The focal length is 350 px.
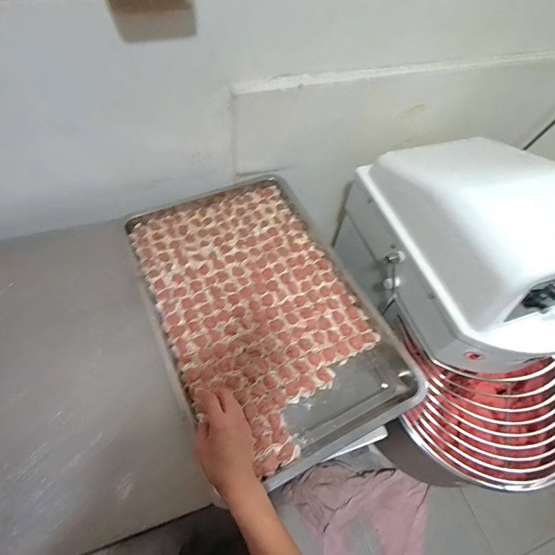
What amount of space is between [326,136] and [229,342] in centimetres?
50.9

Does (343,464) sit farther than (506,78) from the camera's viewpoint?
Yes

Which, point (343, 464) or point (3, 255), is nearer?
point (3, 255)

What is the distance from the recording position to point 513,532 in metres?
1.17

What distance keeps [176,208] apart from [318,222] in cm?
40.0

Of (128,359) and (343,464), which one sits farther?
(343,464)

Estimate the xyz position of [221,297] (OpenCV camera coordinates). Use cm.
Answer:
(-10.8, 4.0, 67.4)

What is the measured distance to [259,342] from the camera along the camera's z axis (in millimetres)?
629

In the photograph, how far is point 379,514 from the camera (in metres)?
1.18

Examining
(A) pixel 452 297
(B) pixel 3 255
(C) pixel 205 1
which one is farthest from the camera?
(B) pixel 3 255

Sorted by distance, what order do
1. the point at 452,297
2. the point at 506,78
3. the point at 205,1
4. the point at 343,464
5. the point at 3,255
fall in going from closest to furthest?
the point at 205,1
the point at 452,297
the point at 3,255
the point at 506,78
the point at 343,464

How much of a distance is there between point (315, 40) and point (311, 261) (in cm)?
42.4

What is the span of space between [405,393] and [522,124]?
2.968 feet

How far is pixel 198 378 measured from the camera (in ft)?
1.92

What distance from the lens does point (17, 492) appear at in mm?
509

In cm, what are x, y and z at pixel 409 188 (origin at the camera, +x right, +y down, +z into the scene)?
(26.6, -18.0, 69.9)

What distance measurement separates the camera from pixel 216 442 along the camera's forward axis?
429 mm

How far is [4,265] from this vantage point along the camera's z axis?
0.70 meters

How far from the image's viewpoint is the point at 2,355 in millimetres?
613

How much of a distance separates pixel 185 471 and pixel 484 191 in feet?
2.22

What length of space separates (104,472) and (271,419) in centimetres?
26.3

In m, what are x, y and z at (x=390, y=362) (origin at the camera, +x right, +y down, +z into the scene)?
(0.221, 0.165, 0.673)

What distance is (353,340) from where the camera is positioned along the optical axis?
641 mm
